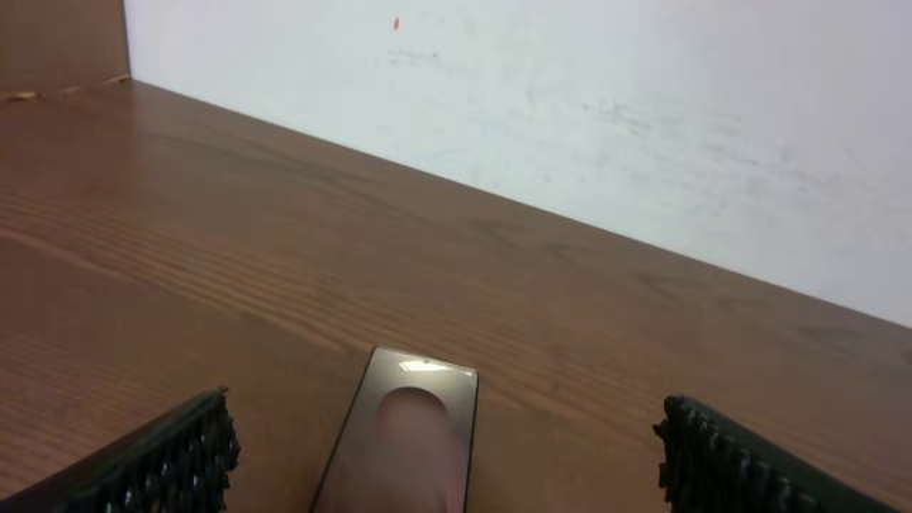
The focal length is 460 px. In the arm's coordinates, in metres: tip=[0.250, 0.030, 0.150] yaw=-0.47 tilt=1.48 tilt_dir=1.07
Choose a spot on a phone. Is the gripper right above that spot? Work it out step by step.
Phone: pixel (406, 442)
Spot straight below the gripper: below the picture
Gap right in the picture ≈ 0.013 m
Gap up in the picture ≈ 0.113 m
Picture right, in the arm's axes = (cos(yaw), sin(yaw)) = (cos(-0.47), sin(-0.47)) = (0.892, -0.453)
Picture up, in the arm's axes = (-sin(yaw), cos(yaw)) = (0.453, 0.892)
Move = gap right * picture right + gap up * picture up = 0.013 * (0.892, -0.453) + 0.113 * (0.453, 0.892) = (0.063, 0.095) m
Target = tip + move = (0.250, 0.030) + (0.063, 0.095) = (0.313, 0.125) m
Distance to move = sqrt(0.063^2 + 0.095^2) = 0.114 m
Lined up (within 0.02 m)? 0.114 >= 0.02, so no
